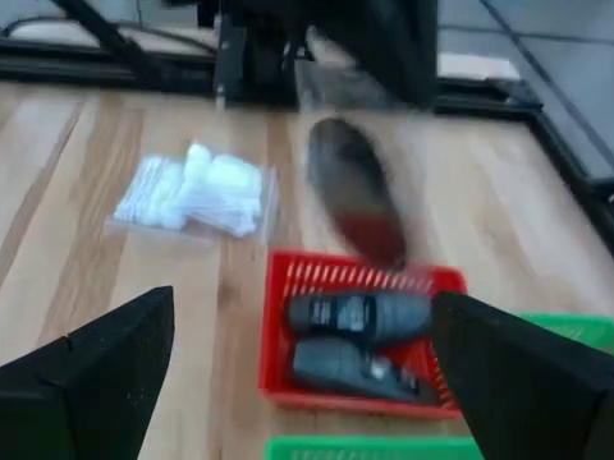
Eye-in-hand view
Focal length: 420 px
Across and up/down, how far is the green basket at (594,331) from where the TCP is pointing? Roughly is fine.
Right 9 inches and down 5 inches

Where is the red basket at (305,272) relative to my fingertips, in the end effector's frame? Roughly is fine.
Right 1 inch, down 4 inches and forward 8 inches

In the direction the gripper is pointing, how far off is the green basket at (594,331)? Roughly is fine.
Roughly 7 inches

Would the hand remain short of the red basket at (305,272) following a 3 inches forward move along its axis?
Yes

